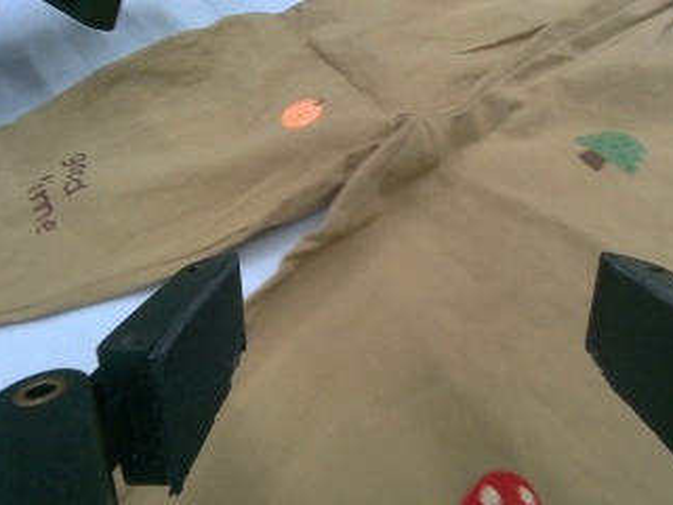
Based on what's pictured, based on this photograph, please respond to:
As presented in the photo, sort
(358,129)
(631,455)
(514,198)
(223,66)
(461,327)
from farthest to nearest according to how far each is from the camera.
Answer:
(223,66), (358,129), (514,198), (461,327), (631,455)

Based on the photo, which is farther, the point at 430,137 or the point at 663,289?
the point at 430,137

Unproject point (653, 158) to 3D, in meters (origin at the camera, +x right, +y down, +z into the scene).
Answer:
(0.145, -0.043, 0.196)

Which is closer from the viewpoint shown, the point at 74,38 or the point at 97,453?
the point at 97,453

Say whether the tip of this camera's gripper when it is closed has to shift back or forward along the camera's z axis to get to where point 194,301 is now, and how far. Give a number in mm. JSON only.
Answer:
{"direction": "back", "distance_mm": 31}

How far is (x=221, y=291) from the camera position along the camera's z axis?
3.54 inches

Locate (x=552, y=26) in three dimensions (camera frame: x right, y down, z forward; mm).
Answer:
(131, -138, 267)

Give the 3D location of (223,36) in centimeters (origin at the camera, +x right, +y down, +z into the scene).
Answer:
(-7.3, -14.1, 30.5)

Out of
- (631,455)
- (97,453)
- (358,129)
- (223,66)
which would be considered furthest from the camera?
(223,66)

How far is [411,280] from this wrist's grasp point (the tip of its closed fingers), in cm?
6.7

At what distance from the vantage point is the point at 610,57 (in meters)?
0.241

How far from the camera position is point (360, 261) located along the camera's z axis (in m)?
0.185

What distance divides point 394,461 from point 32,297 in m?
0.170

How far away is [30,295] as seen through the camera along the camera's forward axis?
0.686 ft

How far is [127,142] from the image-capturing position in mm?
262

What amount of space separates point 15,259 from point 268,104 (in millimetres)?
146

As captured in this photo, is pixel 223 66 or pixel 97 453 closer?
pixel 97 453

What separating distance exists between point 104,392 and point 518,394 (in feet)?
0.413

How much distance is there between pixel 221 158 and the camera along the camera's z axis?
0.234m

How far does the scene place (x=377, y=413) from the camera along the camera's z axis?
0.152 meters

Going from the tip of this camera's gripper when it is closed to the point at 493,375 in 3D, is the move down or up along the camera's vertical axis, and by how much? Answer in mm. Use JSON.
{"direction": "down", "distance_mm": 34}

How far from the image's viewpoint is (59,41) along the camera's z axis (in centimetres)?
33.2

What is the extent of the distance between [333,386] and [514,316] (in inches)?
2.75

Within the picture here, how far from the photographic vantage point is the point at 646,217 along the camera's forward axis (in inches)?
6.97

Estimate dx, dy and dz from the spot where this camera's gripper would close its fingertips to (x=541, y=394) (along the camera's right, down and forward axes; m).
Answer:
(0.050, 0.039, 0.035)

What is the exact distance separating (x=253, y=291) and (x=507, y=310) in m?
0.101

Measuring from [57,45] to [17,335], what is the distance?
22.8 cm
